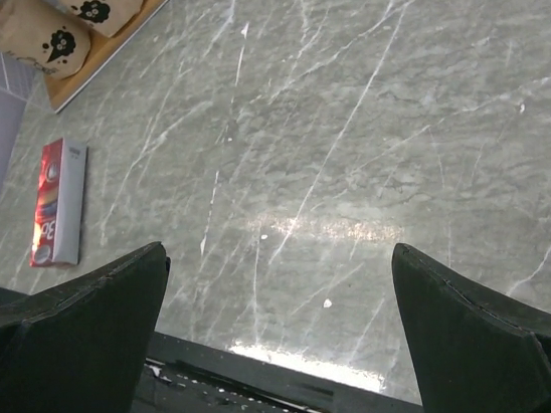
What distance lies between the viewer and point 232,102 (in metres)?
0.527

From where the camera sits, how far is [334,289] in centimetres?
40.3

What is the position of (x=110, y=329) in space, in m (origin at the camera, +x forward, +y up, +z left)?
(0.107, -0.033, 0.044)

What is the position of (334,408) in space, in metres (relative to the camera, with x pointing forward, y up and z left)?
(0.378, -0.195, -0.057)

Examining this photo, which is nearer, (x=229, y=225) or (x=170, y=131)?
(x=229, y=225)

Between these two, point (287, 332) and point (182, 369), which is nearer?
point (287, 332)

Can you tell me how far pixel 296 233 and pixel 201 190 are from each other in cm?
15.2

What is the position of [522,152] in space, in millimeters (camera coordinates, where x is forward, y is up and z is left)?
(347, 49, -224)

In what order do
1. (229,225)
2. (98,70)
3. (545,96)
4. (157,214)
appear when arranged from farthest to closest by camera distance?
1. (98,70)
2. (157,214)
3. (229,225)
4. (545,96)

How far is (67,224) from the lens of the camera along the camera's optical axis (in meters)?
0.596

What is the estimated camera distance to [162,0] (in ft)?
2.113

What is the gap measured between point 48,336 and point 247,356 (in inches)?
14.86

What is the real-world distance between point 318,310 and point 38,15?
61.6 cm

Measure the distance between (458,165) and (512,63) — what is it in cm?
11.2

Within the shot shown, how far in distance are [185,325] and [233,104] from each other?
288 millimetres

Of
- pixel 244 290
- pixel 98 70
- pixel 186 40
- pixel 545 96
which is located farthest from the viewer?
pixel 98 70

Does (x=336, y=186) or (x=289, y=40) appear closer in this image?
(x=336, y=186)

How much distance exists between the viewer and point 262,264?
449mm

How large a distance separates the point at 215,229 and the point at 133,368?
37.3cm

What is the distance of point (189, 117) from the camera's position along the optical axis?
1.839ft

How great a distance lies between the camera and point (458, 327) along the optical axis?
0.288ft

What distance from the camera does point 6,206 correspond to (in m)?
0.734

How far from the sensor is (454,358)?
0.091 meters
